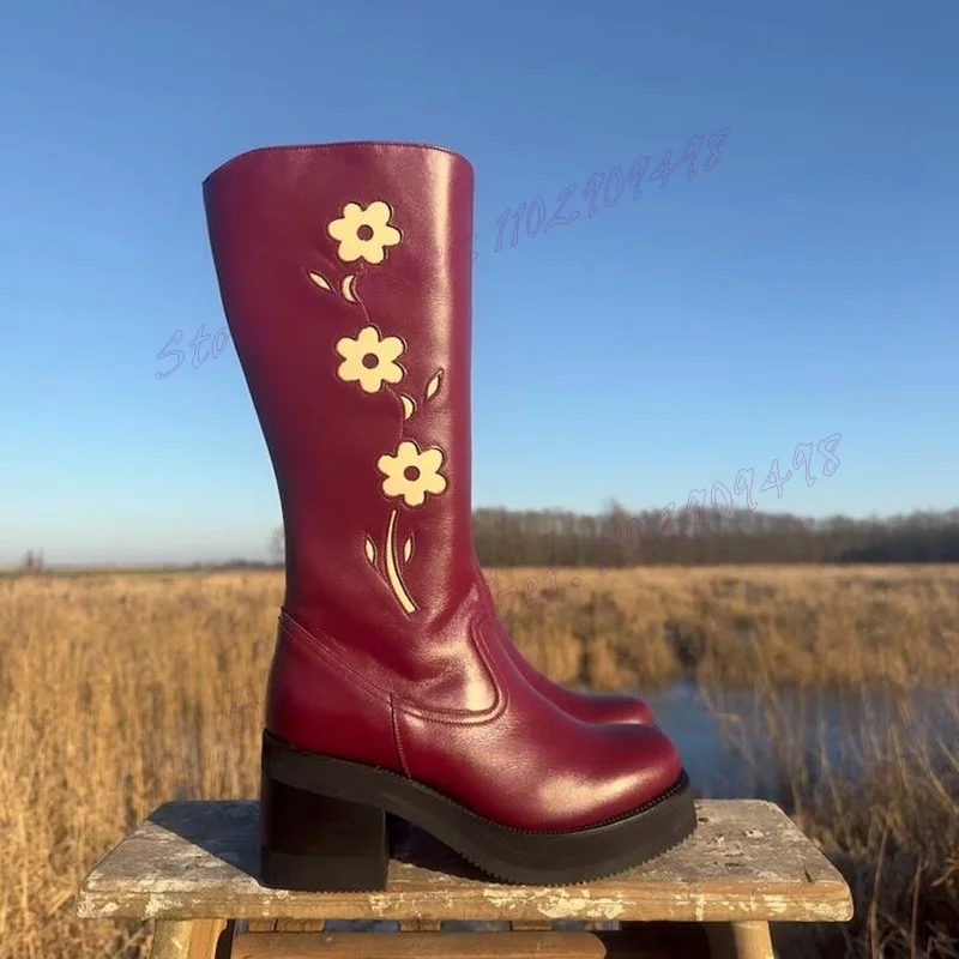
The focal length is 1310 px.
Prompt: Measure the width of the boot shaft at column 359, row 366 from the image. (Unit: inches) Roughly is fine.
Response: My estimate is 5 in.

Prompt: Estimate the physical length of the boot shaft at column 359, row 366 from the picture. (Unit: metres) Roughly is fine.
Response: About 0.30 m, I think.

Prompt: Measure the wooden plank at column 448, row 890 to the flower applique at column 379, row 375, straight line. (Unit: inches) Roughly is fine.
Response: Looks like 12 in.

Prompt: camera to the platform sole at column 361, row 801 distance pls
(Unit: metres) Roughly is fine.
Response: It's roughly 0.80 m from the lens.

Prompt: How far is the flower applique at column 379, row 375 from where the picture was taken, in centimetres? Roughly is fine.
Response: Maybe 81 cm.

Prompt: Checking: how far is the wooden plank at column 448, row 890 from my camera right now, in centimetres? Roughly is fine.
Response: It's about 79 cm away.

